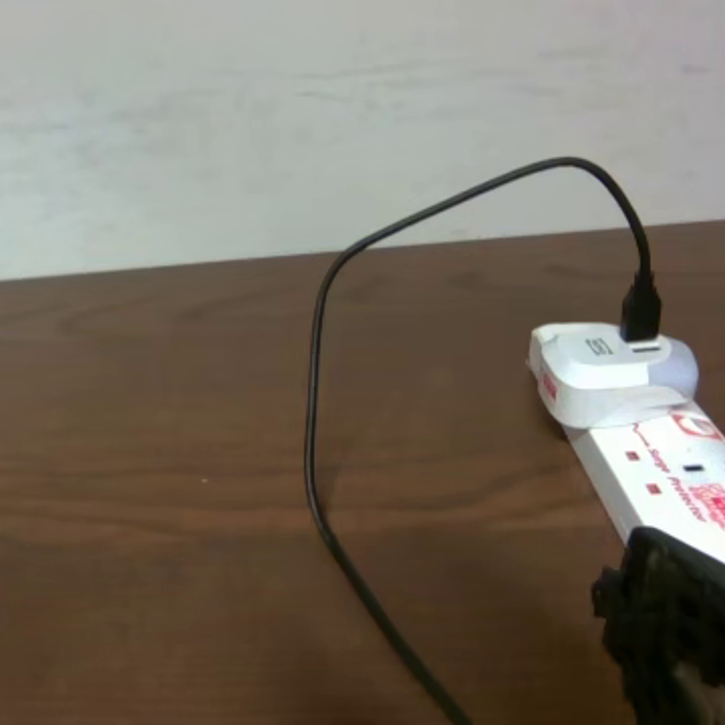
### how far sideways is the socket near 675,482 from the tool tip
0.181 meters right

### Tell me the along-axis distance from the gripper's tips to the socket near 675,482.
0.174 meters

